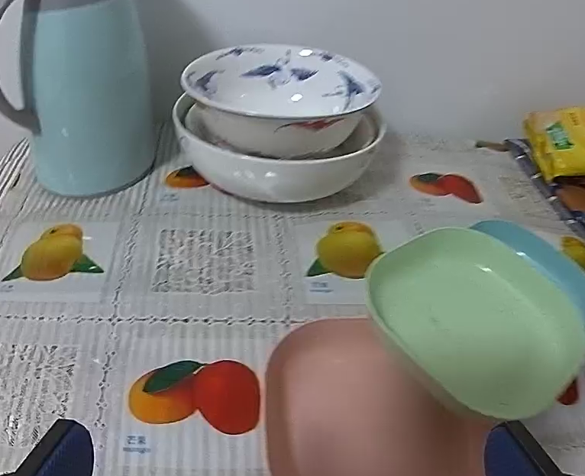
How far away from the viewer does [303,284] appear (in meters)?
0.355

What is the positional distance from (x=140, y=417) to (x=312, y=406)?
4.25 inches

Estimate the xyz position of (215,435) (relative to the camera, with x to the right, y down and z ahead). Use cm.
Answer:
(-4.6, 11.7, 26.1)

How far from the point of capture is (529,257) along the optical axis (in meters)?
0.392

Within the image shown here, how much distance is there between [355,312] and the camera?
34.0 cm

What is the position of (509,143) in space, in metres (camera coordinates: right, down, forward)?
(0.291, -0.134, 0.580)

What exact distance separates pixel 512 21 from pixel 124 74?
460mm

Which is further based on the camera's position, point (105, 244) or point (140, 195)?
point (140, 195)

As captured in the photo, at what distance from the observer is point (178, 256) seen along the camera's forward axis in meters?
0.368

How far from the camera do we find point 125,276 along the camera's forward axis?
1.136 ft

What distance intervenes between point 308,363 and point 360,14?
1.295 feet

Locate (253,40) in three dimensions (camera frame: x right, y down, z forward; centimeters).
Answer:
(-4.3, -22.2, 49.3)

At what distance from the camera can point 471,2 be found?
48.9 cm

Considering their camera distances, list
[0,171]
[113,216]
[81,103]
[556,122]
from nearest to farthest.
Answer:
[81,103] < [113,216] < [0,171] < [556,122]

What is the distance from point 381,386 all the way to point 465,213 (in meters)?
0.236

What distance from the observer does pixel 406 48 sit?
0.521 metres

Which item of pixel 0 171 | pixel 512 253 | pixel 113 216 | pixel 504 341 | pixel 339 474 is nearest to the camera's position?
pixel 339 474

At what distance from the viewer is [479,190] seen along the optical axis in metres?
0.494

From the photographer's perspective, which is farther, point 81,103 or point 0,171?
point 0,171

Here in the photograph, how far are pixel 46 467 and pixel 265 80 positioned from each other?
0.465 meters

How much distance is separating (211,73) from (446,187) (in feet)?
0.892

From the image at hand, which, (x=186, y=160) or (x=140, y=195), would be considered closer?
(x=140, y=195)

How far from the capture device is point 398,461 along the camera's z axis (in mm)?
253
